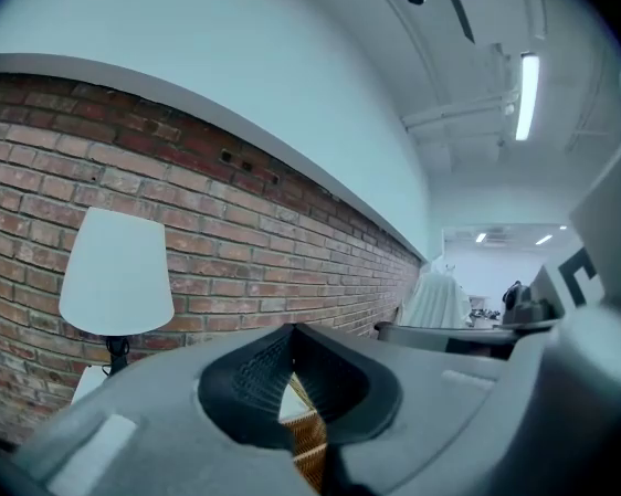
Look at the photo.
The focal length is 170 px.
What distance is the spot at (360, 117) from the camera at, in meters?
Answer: 0.791 meters
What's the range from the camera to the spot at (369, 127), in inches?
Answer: 34.2 inches
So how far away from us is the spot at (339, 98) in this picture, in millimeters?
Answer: 650 millimeters
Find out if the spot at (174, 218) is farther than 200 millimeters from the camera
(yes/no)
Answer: Yes
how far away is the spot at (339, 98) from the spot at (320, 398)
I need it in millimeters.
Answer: 1006 millimeters
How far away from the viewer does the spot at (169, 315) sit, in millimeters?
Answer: 224 millimeters
